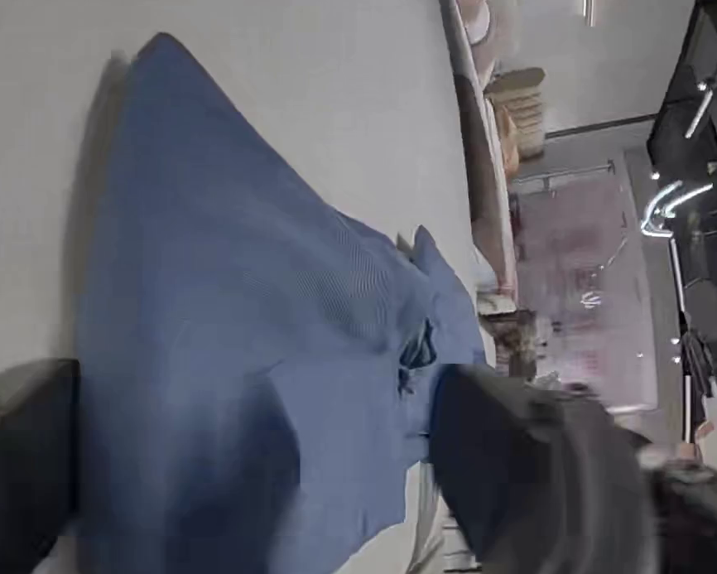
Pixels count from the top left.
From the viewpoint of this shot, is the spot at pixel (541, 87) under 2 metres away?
nope
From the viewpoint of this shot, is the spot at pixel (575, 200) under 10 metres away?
yep
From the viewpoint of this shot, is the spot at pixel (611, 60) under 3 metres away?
nope
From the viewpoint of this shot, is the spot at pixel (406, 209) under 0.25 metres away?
nope
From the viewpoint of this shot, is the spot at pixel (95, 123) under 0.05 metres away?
nope
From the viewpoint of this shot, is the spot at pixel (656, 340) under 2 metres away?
nope
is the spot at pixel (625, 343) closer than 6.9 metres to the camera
yep
